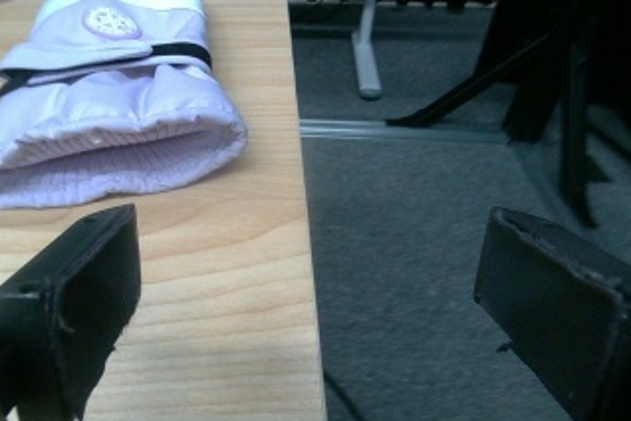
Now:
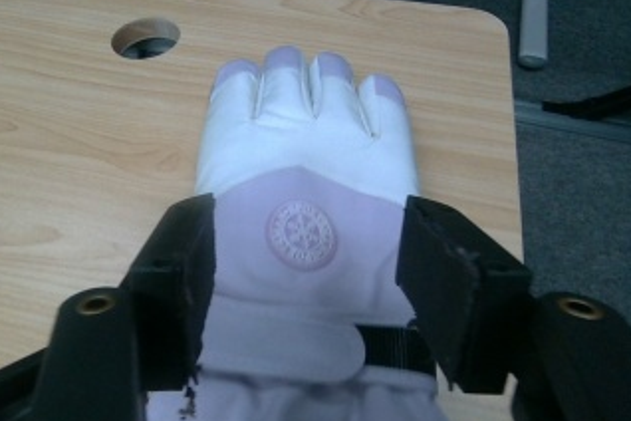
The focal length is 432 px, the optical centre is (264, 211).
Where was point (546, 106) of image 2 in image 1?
[389, 122]
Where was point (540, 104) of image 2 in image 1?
[384, 121]
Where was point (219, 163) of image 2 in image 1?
[49, 8]
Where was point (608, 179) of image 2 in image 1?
[446, 168]
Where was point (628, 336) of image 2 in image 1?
on the gripper
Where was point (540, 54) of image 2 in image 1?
[376, 86]
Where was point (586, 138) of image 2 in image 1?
[423, 141]
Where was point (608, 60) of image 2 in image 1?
[426, 87]
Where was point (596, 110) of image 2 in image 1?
[424, 119]
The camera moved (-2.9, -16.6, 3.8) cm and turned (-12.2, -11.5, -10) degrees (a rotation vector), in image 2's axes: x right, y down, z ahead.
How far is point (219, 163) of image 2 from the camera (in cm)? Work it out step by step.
Same point in image 1: (49, 8)
Lens distortion: small
With the camera's turn undone = (49, 8) rotated by (12.2, 11.5, 10) degrees = (175, -129)
Shift in y = -129 − 163 = -292 px
Pixels from centre = -129 − 211 = -340 px
Depth = (focal length × move down − pixels from centre × move ahead) / shift = (432 × (-16.6) − (-340) × 3.8) / (-292) = (-7171.2 − (-1292)) / (-292) = -5879.2 / (-292) = 20.1 cm
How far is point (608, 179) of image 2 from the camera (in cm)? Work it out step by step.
Same point in image 1: (446, 168)
Lens distortion: small
With the camera's turn undone = (446, 168) rotated by (12.2, 11.5, 10) degrees = (584, 107)
Shift in y = 107 − 179 = -72 px
Pixels from centre = 107 − 211 = -104 px
Depth = (focal length × move down − pixels from centre × move ahead) / shift = (432 × (-16.6) − (-104) × 3.8) / (-72) = (-7171.2 − (-395.2)) / (-72) = -6776 / (-72) = 94.1 cm
